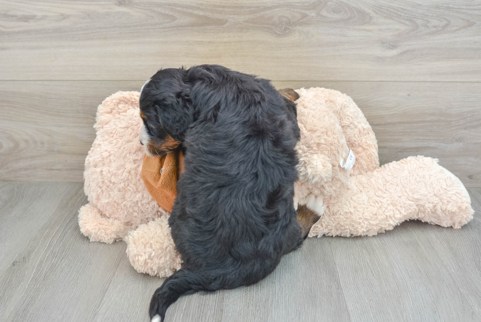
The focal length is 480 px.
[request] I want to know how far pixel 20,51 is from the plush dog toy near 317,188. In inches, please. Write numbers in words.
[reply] Nineteen inches
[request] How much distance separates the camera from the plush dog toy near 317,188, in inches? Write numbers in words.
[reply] Twenty-five inches
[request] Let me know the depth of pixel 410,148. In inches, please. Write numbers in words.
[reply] Thirty inches
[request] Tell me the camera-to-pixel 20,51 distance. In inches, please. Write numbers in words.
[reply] Twenty-eight inches
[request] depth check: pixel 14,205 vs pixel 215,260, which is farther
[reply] Pixel 14,205
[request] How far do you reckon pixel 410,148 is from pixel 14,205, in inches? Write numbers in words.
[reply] Twenty-five inches
